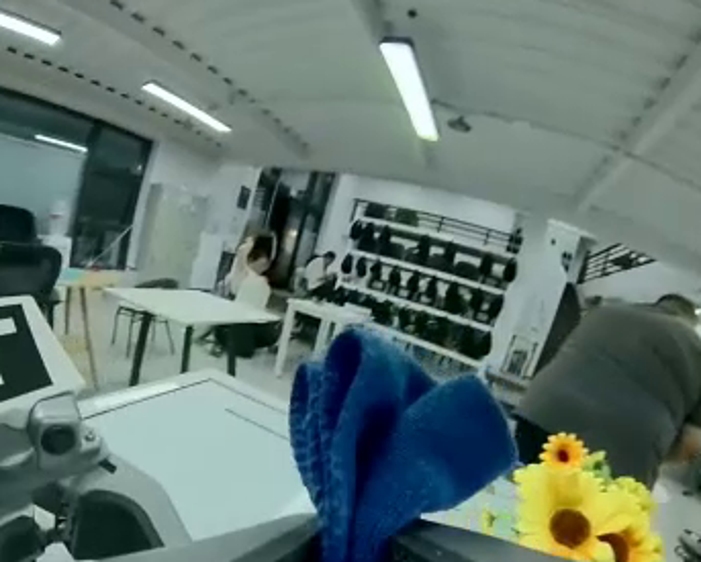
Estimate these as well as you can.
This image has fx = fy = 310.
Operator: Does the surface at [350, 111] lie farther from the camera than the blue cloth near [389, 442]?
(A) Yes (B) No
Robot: A
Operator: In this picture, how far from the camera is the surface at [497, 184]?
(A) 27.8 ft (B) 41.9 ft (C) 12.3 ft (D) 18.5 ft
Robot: C
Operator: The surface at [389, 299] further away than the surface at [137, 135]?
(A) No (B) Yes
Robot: A
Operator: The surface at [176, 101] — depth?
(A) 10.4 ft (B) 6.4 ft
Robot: A
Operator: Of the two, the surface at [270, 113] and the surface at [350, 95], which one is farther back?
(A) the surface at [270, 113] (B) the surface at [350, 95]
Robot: A
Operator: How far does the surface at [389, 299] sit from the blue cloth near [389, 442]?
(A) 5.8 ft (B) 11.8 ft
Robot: B
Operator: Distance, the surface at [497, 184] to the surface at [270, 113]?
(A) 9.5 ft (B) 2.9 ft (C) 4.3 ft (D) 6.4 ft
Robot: A
